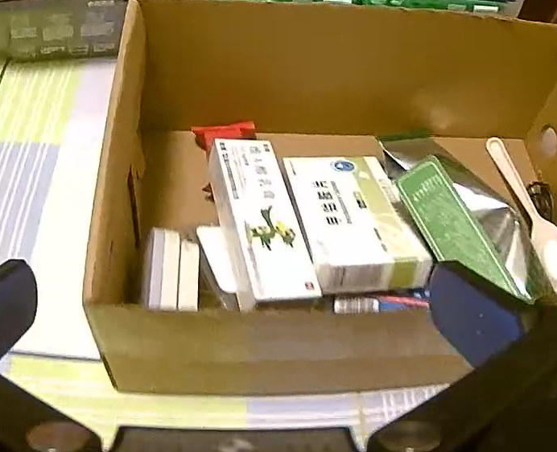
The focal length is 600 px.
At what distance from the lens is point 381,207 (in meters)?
0.383

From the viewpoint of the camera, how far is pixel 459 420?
70 mm

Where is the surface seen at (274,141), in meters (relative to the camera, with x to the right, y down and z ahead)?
(-0.003, -0.065, 0.461)

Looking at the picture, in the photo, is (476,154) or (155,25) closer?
(155,25)

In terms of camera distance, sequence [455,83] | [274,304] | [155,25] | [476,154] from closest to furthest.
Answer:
[274,304] < [155,25] < [455,83] < [476,154]

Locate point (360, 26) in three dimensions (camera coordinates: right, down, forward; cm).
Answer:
(5.4, -12.8, 37.3)

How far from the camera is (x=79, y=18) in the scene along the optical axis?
1.468ft

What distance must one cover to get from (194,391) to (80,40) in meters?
0.308

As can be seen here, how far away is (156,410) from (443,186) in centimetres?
22.2

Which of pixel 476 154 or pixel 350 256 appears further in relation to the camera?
pixel 476 154

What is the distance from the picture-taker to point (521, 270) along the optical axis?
14.81 inches

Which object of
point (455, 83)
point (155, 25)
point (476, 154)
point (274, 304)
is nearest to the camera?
point (274, 304)

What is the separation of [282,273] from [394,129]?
0.590 ft

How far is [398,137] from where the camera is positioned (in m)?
0.462

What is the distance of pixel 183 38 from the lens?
1.252 ft

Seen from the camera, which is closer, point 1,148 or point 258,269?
point 258,269

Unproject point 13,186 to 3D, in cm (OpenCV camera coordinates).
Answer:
(-20.0, -2.5, 42.3)

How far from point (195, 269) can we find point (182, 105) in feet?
0.466

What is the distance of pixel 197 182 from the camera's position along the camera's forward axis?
1.454 feet

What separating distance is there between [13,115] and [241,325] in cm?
31.1

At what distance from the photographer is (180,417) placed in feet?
1.162

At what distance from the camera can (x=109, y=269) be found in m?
0.285

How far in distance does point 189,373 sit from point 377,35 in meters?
0.242
